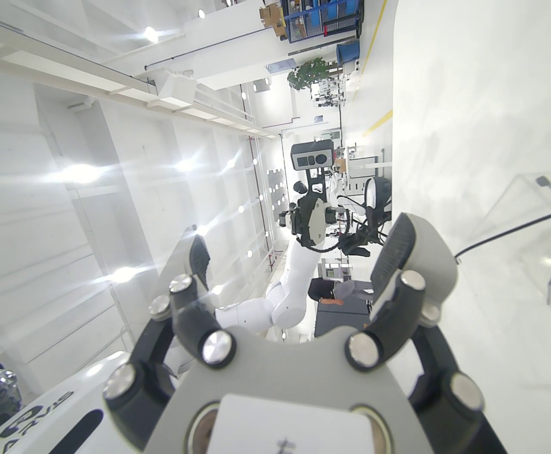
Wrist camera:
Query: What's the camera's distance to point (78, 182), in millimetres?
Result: Close to 3711 mm.
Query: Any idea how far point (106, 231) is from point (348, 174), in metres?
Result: roughly 4.901 m
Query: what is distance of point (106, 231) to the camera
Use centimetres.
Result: Close to 397.9 cm.
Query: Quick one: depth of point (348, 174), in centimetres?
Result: Approximately 271.6 cm.
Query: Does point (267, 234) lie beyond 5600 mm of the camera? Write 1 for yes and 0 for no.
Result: 1
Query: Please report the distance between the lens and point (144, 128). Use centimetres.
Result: 462.4 cm or so.
